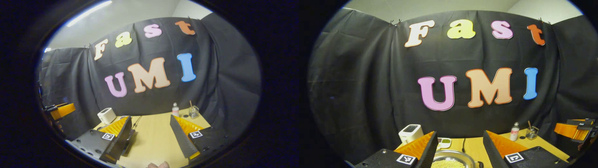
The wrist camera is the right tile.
How far away does the spot at (460, 40) sit from the point where this was shot? In meters, please. Round it.
Answer: Around 0.74 metres.
How far away does the spot at (379, 96) sit from the point where this was shot? In meters, please. Round it.
Answer: Around 0.71 metres.
How far away does the spot at (523, 19) sit from the point where this was shot? In meters, please. Round it.
Answer: Around 0.63 metres.
How far away does the spot at (421, 150) sit from the point where this was shot? In meters, please. Round it.
Answer: Around 0.09 metres.
How far away does the spot at (446, 66) sit from the point where this was shot? In meters, please. Round it.
Answer: Around 0.76 metres.
